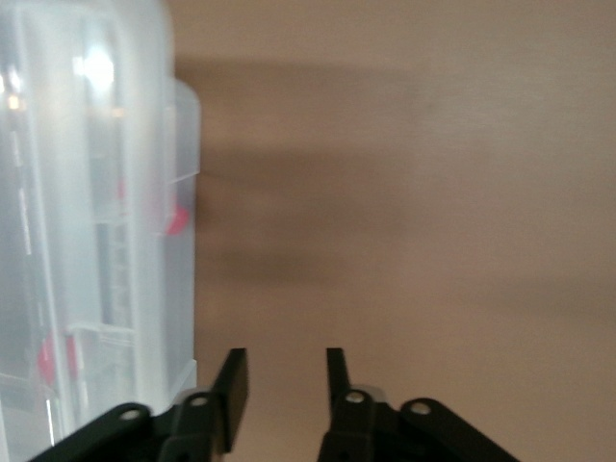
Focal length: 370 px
Looking at this photo, what's the depth of the spot at pixel [145, 106]? Answer: The spot at pixel [145, 106] is at a depth of 0.170 m.
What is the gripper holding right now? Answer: Nothing, its jaws look empty.
I'd like to know the distance between the spot at pixel [154, 160] and the spot at pixel [145, 106]. Answer: In the real scene, the spot at pixel [154, 160] and the spot at pixel [145, 106] are separated by 0.024 m, point to point.
Please determine how far apart the spot at [97, 192] and the spot at pixel [505, 354] are. Answer: distance from the spot at [97, 192] to the spot at pixel [505, 354] is roughly 0.340 m
What is the depth value of the spot at pixel [154, 160]? Answer: The spot at pixel [154, 160] sits 0.176 m from the camera.
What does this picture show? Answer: It shows an open black gripper over a brown surface, next to a cloudy, see-through plastic object on the left.
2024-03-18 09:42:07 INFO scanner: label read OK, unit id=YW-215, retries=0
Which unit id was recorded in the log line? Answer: The unit id recorded is YW-215.
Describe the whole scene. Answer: A translucent, whitish plastic object, possibly a container, stands along the left side, with a few blurry pinkish-red spots showing on or through it. The rest of the background is a plain brown surface with soft shadows. Two black gripper fingers reach in from the bottom edge, open and with nothing between them.
